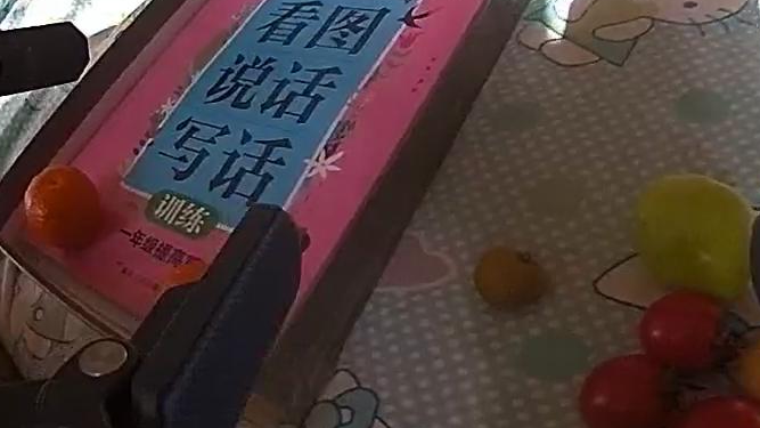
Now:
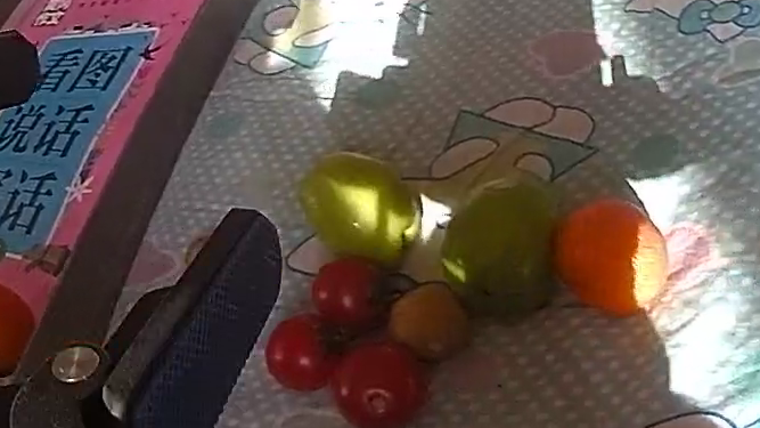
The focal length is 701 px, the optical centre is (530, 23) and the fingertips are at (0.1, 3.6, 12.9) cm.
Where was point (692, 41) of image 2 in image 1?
out of view
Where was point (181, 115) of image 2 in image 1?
[460, 97]
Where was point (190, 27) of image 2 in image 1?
out of view
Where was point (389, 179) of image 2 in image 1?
[738, 208]
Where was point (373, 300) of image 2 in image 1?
[715, 345]
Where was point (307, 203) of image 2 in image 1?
[636, 224]
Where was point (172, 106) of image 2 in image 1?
[457, 87]
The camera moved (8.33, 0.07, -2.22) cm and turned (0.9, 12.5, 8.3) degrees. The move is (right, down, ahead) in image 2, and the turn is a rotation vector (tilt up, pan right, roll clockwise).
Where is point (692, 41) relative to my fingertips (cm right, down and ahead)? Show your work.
Same point in image 1: out of view, so can't triangulate
Estimated depth: about 30.1 cm
Right of the camera = (x - centre x) * depth / focal length = (692 - 530) * 30.1 / 701 = 7.0 cm
Down from the camera = (y - centre y) * depth / focal length = (41 - 23) * 30.1 / 701 = 0.8 cm
From the fingertips = (right, down, depth) - fingertips = (7.0, 0.8, 30.1) - (0.1, 3.6, 12.9) = (6.9, -2.8, 17.2) cm
Is that point where the fingertips would close? no
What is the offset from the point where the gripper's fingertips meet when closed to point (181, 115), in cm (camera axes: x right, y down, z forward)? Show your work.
Same point in image 1: (460, 97)
Lens distortion: too large to triangulate
Estimated depth: about 31.3 cm
Right of the camera: about -17.2 cm
Down from the camera: about 4.5 cm
From the fingertips = (right, down, depth) - fingertips = (-17.2, 4.5, 31.3) - (0.1, 3.6, 12.9) = (-17.3, 0.9, 18.4) cm
Is that point where the fingertips would close? no
